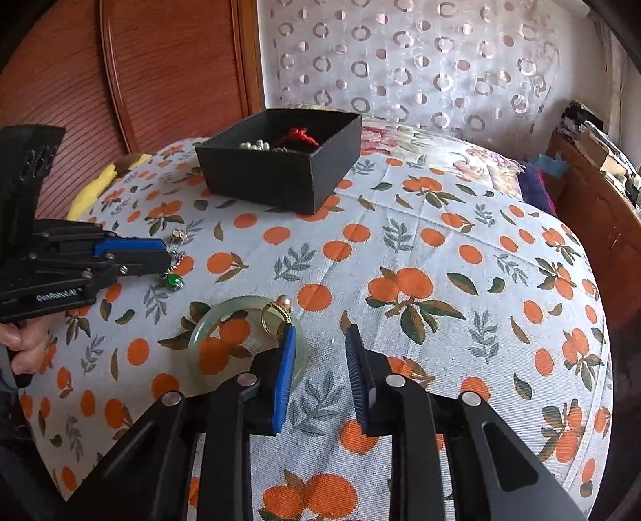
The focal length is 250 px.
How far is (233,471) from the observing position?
0.122 feet

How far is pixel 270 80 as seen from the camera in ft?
6.052

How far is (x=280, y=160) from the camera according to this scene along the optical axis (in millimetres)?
178

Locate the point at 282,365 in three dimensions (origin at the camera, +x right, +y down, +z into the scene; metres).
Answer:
(-0.013, 0.037, 0.082)

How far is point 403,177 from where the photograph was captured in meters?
0.252

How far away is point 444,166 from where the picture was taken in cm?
84.6

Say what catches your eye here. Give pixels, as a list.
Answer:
- pale green jade bangle (199, 333)

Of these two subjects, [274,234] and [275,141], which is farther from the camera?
[275,141]

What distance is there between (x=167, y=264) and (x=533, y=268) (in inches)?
11.97

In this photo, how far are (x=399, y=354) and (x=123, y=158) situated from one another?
0.735 m

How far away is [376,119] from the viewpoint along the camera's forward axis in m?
1.206

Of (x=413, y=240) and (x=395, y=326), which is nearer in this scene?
(x=395, y=326)

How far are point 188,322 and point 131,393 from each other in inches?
2.62

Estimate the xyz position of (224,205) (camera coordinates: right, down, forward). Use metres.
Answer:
(-0.093, -0.054, 0.228)

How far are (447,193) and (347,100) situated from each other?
200.4 centimetres

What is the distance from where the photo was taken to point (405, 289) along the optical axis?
15.9 cm

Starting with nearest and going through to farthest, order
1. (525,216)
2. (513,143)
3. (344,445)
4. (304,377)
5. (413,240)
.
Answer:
(344,445) < (304,377) < (413,240) < (525,216) < (513,143)

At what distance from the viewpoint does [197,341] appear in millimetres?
136
